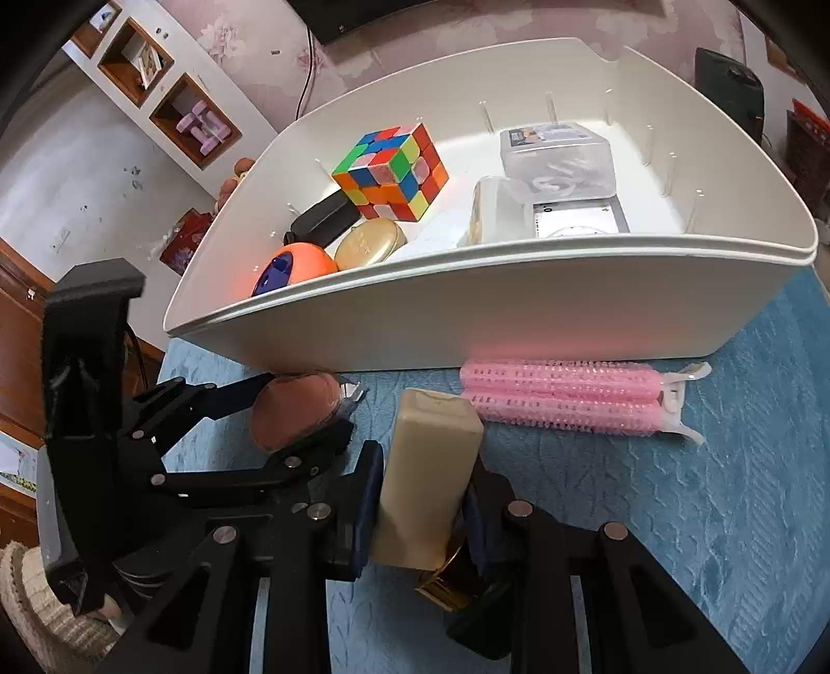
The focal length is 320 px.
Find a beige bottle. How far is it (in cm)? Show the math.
Pixel: (431, 477)
Endpoints: (384, 472), (465, 490)
Size in pixels = sqrt((465 - 384)**2 + (490 - 472)**2) = 83 px
True size ~ 2.5 cm
Distance from the camera = focal length * true size / size in pixels = 320 * 2.5 / 83 = 9.6 cm
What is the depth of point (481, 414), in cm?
12.9
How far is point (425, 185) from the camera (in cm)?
20.3
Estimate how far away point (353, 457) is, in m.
0.160
